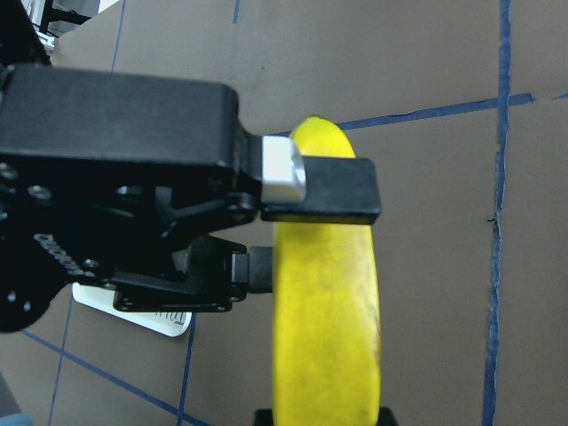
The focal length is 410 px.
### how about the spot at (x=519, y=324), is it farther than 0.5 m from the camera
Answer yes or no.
no

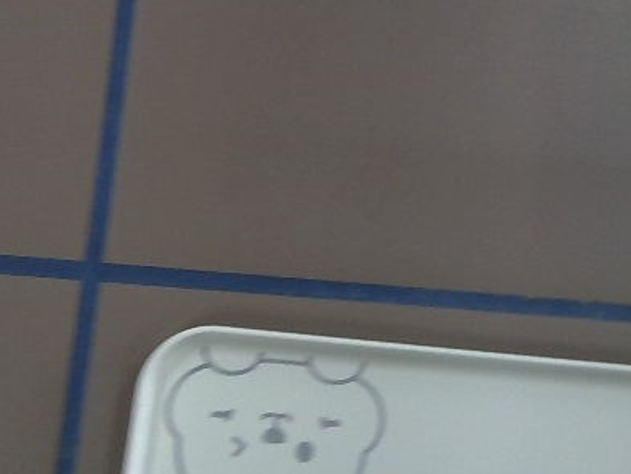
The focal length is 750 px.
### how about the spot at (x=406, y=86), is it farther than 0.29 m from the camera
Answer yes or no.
yes

